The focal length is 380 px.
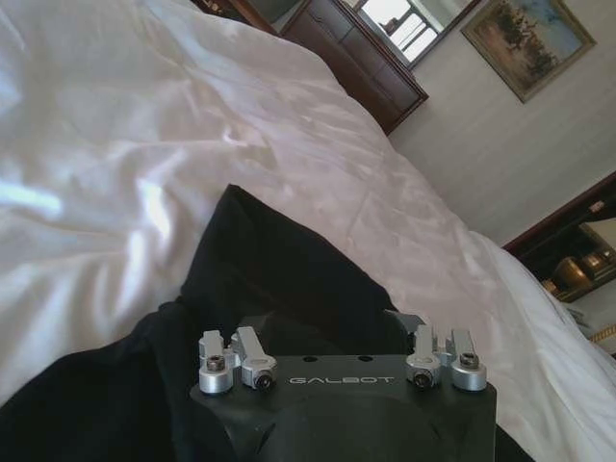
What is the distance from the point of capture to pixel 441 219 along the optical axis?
3.747 ft

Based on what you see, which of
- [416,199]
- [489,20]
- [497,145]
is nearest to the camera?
[416,199]

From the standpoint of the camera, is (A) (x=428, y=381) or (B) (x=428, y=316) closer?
(A) (x=428, y=381)

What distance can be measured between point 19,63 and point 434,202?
116.8 centimetres

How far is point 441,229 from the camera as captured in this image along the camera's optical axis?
1.046 meters

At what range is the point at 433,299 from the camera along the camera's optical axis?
1.990ft

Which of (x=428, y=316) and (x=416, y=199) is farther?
(x=416, y=199)

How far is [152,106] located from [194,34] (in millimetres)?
280

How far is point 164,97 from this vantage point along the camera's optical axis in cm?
40.0

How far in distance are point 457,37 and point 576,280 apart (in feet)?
6.613

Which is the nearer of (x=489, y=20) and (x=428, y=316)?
(x=428, y=316)

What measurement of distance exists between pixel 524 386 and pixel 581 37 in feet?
10.522

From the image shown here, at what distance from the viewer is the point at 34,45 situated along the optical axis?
0.916 feet

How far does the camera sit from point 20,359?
6.47 inches

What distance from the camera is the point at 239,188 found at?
1.184 feet

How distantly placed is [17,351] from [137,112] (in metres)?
0.250

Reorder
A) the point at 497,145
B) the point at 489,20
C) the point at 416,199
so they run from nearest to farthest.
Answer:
the point at 416,199
the point at 489,20
the point at 497,145

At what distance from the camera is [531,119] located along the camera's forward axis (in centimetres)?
307.6

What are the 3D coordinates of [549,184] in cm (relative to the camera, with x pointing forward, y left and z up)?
(322.7, -204.0, 44.4)

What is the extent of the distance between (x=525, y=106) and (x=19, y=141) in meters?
3.546

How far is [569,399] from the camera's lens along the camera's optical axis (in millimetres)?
830

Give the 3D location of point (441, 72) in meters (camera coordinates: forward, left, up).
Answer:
(3.083, -1.067, 1.334)

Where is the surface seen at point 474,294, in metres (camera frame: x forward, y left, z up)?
(0.844, -0.364, -0.129)
